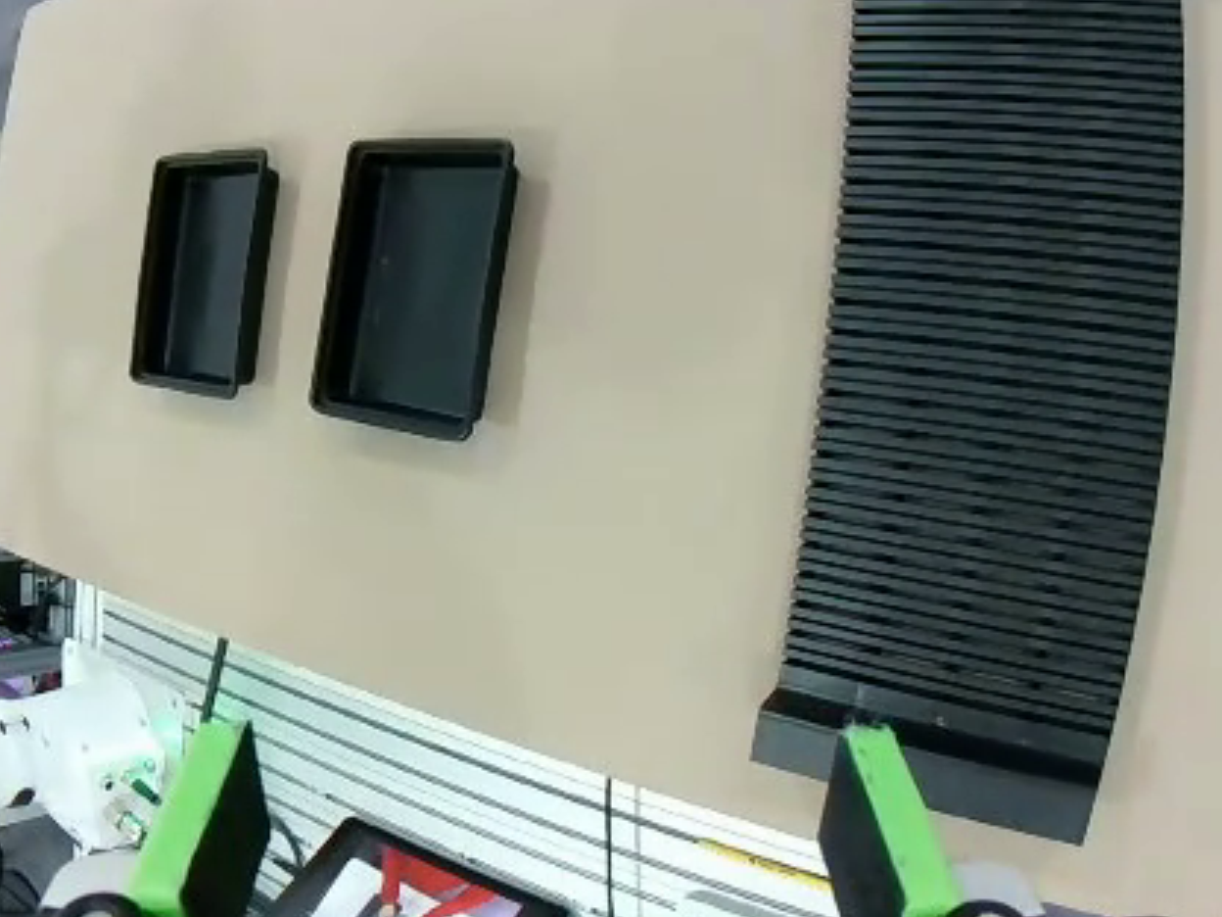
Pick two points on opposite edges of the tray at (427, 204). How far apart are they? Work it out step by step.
True span ~ 19.2 cm
Edges: (392, 429), (436, 141)
Span in pixels = sqrt((436 - 392)**2 + (429 - 141)**2) = 291 px
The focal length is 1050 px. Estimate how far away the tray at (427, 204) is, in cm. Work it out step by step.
Distance = focal length * true span / span in pixels = 1050 * 19.2 / 291 = 69.3 cm
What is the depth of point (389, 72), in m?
0.72
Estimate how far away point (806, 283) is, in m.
0.55
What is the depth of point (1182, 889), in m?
0.43
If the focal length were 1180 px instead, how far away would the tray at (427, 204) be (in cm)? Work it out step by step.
Distance = focal length * true span / span in pixels = 1180 * 19.2 / 291 = 77.9 cm
